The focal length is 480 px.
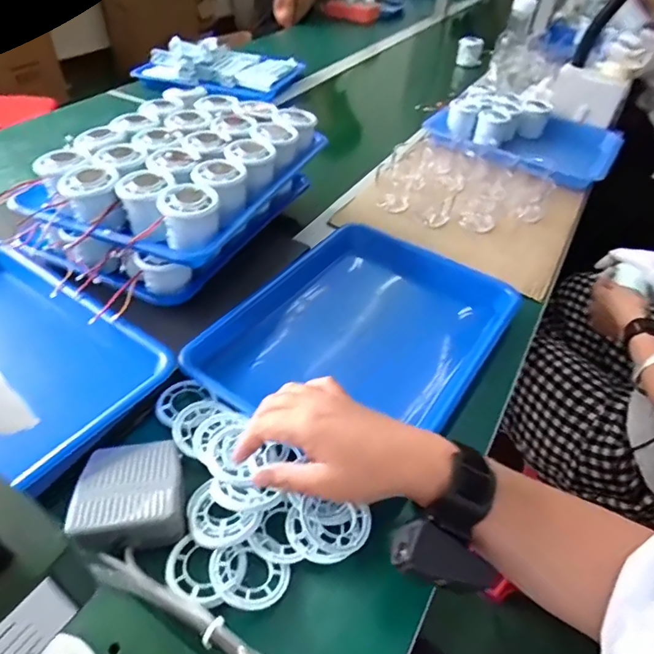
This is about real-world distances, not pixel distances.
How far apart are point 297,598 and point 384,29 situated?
1.98m

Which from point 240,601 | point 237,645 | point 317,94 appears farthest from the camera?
point 317,94

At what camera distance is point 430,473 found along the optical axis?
0.32 metres

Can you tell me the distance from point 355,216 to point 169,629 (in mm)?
610

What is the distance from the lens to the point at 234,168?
53.1 centimetres

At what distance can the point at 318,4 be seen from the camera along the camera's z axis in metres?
1.70

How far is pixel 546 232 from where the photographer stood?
785 millimetres

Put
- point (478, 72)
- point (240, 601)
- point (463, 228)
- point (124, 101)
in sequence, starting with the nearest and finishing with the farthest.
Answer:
1. point (240, 601)
2. point (463, 228)
3. point (124, 101)
4. point (478, 72)

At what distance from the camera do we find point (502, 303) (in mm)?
596

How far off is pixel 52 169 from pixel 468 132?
733 mm

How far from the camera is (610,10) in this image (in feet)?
3.21

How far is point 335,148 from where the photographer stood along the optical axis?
6.916ft

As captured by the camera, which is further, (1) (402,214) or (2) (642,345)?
(1) (402,214)

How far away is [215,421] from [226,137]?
352 mm

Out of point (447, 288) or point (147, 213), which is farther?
point (447, 288)

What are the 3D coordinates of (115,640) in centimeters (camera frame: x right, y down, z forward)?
(-12.7, 18.9, 29.1)

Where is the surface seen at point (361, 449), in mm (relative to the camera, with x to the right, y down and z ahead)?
(22, 81, 318)

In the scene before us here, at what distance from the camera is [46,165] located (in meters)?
0.52

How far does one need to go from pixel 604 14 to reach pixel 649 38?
141 mm

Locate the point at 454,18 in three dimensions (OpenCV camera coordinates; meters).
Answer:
(0.551, -1.338, 2.097)

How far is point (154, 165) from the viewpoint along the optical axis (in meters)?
0.53

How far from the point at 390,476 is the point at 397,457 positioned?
0.01 meters

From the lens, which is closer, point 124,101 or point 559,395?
point 559,395
